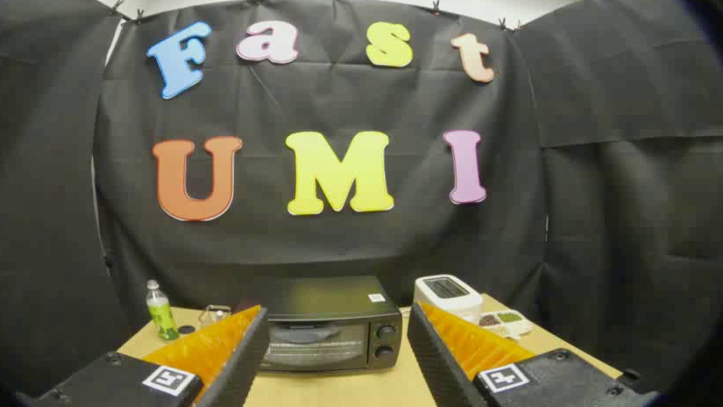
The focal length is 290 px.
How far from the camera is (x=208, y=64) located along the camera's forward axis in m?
0.830

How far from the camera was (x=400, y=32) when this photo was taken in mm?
998

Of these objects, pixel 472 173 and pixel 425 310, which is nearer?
pixel 425 310

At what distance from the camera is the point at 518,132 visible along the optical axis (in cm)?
106.0

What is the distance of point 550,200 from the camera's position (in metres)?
1.038

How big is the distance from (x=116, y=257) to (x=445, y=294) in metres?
1.063

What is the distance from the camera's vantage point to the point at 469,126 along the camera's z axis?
3.357 ft

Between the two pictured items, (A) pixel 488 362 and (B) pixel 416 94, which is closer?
(A) pixel 488 362

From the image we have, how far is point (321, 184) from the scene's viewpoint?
90.6 cm

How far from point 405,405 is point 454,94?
115.5 centimetres

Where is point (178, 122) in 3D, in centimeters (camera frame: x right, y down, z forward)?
(-62.3, -32.4, 80.5)

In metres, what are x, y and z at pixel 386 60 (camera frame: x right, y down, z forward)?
(0.110, -0.633, 0.986)

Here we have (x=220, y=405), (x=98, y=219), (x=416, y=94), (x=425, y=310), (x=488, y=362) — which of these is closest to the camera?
(x=220, y=405)

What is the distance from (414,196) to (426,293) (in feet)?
1.382

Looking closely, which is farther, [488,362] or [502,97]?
[502,97]

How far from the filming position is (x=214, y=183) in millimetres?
823

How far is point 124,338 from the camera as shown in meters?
0.665

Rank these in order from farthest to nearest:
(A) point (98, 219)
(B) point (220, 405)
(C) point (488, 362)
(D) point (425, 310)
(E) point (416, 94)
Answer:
(E) point (416, 94)
(A) point (98, 219)
(D) point (425, 310)
(C) point (488, 362)
(B) point (220, 405)

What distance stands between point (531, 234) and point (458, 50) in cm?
95.7

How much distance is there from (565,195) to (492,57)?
0.769 meters

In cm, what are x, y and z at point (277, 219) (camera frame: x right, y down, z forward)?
(-25.9, 5.8, 86.0)

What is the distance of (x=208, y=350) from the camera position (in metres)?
0.088

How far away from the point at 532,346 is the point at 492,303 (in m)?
0.304
